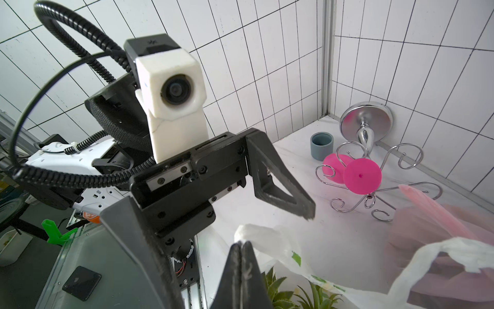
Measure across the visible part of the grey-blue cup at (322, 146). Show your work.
Real size ≈ 7.8 cm
Edges: (310, 146), (333, 147)
Size in pixels = √((333 − 310)² + (147 − 146)²) = 23 px
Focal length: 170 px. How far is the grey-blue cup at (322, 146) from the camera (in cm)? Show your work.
Depth = focal length × real size ÷ size in pixels = 170 × 7.8 ÷ 23 = 57.7 cm
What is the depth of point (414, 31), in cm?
43.0
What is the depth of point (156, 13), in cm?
45.3
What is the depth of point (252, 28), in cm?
56.1
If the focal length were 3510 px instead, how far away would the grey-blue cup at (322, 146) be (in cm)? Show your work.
Depth = focal length × real size ÷ size in pixels = 3510 × 7.8 ÷ 23 = 1190.3 cm
